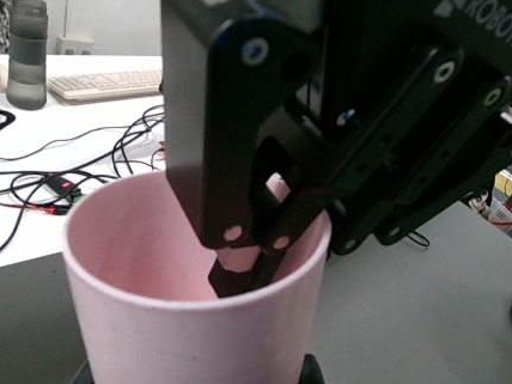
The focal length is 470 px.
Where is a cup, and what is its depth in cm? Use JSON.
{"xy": [195, 369], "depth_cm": 9.8}
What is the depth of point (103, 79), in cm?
114.1
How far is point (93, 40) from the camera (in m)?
2.358
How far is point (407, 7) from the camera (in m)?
0.091
